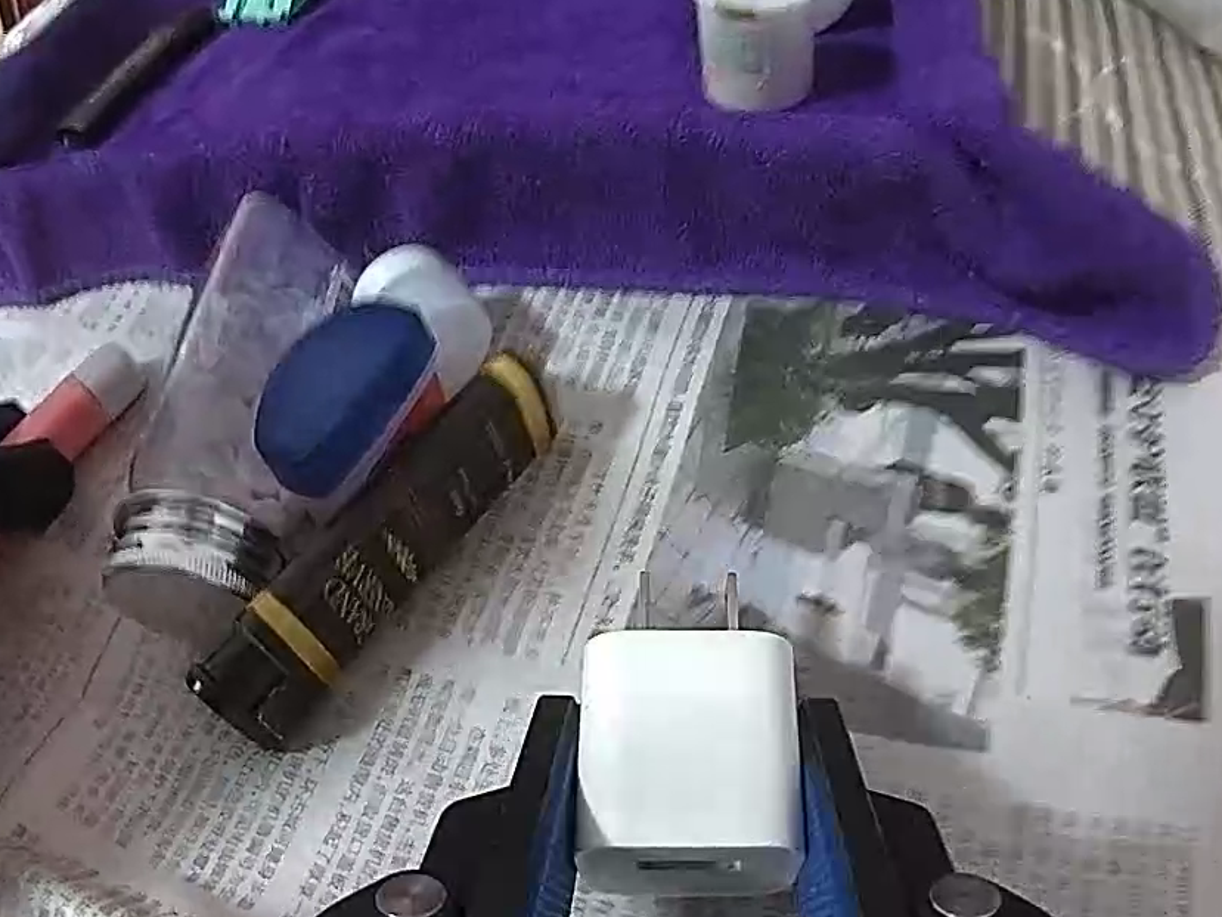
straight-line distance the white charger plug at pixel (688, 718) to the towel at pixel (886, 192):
10.1cm
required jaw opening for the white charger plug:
2.6cm
